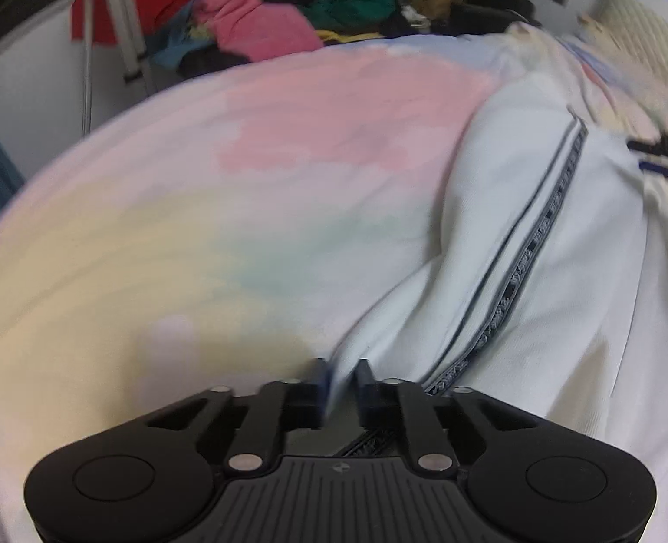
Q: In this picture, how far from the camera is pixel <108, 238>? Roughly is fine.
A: 18 cm
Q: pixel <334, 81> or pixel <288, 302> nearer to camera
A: pixel <288, 302>
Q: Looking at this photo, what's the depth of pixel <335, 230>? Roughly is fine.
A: 20 cm
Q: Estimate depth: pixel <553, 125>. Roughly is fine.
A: 29 cm
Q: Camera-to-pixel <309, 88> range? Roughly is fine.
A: 28 cm
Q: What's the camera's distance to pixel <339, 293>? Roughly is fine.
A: 18 cm
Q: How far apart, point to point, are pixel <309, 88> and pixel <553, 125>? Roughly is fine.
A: 28 cm
